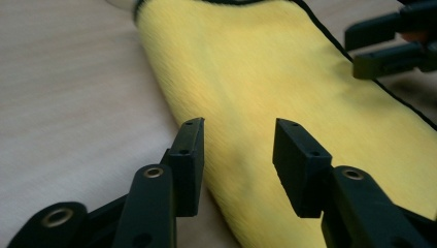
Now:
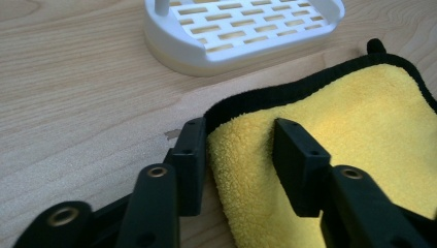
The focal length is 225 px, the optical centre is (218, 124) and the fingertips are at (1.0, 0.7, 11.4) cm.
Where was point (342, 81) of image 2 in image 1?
[247, 8]
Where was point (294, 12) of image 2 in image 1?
out of view
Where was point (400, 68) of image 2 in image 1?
[292, 2]
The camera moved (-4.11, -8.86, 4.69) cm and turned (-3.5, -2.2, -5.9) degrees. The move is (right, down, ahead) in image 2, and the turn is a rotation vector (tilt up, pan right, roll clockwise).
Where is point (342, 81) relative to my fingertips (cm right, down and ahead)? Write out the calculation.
Match in image 1: (247, 8)
Lens distortion: small
Without the rotation = (247, 8) rotated by (3.5, 2.2, 5.9) degrees = (270, -7)
Disparity in y = -7 - 81 = -88 px
Pixels from centre = -7 - 124 = -131 px
Depth = (focal length × move down - pixels from centre × move ahead) / disparity = (225 × (-8.86) - (-131) × 4.69) / (-88) = (-1993.5 - (-614.39)) / (-88) = -1379.11 / (-88) = 15.7 cm
Right of the camera = (x - centre x) × depth / focal length = (342 - 218) × 15.7 / 225 = 8.7 cm
Down from the camera = (y - centre y) × depth / focal length = (81 - 124) × 15.7 / 225 = -3.0 cm
From the fingertips = (right, down, depth) - fingertips = (8.7, -3.0, 15.7) - (1.0, 0.7, 11.4) = (7.7, -3.7, 4.3) cm
If I closed now, would that point be between the fingertips? no
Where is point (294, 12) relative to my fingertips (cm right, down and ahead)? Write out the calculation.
Match in image 1: out of view, so can't triangulate
Depth by eye ≈ 18.7 cm
Right of the camera = (x - centre x) × depth / focal length = (294 - 218) × 18.7 / 225 = 6.3 cm
Down from the camera = (y - centre y) × depth / focal length = (12 - 124) × 18.7 / 225 = -9.3 cm
From the fingertips = (right, down, depth) - fingertips = (6.3, -9.3, 18.7) - (1.0, 0.7, 11.4) = (5.3, -10.0, 7.3) cm
If I closed now, would that point be between the fingertips? no
